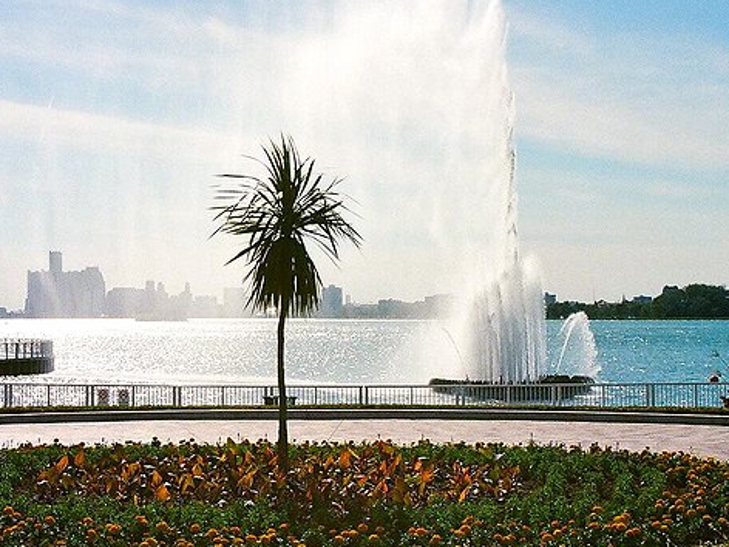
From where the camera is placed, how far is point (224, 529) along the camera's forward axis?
12799mm

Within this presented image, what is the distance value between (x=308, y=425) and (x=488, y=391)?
770 inches

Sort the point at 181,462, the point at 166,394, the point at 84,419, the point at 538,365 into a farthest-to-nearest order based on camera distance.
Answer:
the point at 166,394 > the point at 538,365 > the point at 84,419 > the point at 181,462

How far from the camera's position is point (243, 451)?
18.8 meters

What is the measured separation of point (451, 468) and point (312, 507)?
14.4 ft

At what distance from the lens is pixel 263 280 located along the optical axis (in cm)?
1806

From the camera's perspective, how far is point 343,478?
16.7m

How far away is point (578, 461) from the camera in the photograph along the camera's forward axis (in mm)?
18872

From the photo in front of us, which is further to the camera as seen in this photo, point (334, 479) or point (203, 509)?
point (334, 479)

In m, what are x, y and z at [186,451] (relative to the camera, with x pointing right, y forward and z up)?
(-3.09, 19.48, -3.09)

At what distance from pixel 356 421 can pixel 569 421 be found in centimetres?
597

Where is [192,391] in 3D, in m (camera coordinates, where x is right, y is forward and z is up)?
(-10.59, 68.94, -7.27)

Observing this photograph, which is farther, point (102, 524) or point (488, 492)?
point (488, 492)

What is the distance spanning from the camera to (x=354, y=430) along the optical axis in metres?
28.6

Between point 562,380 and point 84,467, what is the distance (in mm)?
40192

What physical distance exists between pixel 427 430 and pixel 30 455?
12.0m

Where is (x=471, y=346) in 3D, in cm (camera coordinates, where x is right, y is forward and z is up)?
(543, 5771, -372)

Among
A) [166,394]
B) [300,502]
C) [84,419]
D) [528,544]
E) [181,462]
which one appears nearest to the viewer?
[528,544]

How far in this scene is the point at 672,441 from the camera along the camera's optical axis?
86.7 feet

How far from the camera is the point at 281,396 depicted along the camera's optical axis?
17.4 m

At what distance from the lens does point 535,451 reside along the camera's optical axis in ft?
65.5

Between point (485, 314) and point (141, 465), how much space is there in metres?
38.5

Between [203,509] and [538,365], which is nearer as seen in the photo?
[203,509]
